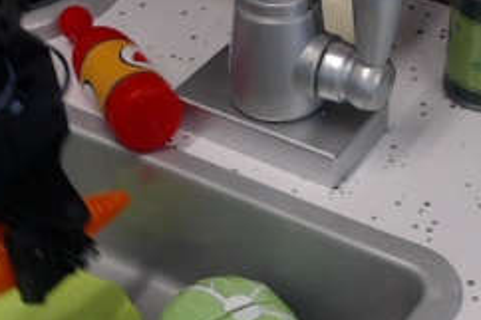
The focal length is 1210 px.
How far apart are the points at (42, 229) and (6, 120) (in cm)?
4.6
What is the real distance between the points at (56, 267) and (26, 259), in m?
0.033
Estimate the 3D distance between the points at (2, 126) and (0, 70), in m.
0.021
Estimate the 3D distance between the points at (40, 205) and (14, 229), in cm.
2.3
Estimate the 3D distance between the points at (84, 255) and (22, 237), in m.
0.025
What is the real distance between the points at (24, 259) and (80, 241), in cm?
2.6
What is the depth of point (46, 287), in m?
0.516
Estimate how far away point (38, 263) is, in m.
0.485
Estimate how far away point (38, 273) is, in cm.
48.9
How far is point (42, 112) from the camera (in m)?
0.472
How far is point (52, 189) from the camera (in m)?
0.472
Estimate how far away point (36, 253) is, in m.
0.481
